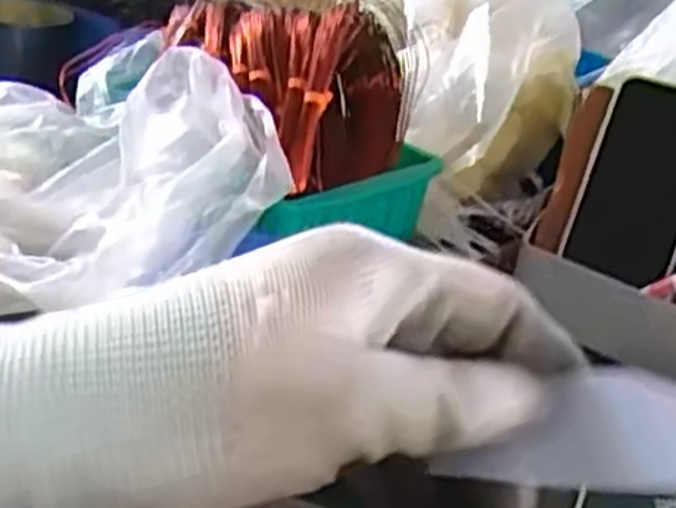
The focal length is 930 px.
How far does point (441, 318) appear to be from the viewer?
0.782ft

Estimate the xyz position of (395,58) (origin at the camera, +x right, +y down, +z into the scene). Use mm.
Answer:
(44, -149, 714)

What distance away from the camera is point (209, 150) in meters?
0.508

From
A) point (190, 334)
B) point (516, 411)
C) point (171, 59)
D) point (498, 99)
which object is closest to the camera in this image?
point (190, 334)

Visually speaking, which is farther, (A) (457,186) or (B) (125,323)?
(A) (457,186)

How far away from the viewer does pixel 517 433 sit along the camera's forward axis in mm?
240

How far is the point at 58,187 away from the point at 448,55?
1.051 feet

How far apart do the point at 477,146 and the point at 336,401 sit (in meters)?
0.513

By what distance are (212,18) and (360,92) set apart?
126 millimetres

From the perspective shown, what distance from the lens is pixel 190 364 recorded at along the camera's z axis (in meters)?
0.207

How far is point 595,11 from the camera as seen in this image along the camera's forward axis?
1.202m

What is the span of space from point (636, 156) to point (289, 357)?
1.654 feet

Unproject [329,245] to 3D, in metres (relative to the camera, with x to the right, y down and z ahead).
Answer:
(-0.002, -0.002, 0.234)

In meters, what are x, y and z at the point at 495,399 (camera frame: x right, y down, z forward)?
(0.040, 0.037, 0.237)

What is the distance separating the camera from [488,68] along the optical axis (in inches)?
27.26

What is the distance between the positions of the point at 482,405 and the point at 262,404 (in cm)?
6.1

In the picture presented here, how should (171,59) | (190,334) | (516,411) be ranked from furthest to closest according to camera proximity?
1. (171,59)
2. (516,411)
3. (190,334)

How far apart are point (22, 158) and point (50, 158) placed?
0.019 m

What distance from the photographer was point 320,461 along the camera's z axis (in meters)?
0.212

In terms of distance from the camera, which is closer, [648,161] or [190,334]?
[190,334]

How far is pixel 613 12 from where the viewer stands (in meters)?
1.206

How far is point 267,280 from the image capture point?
215mm
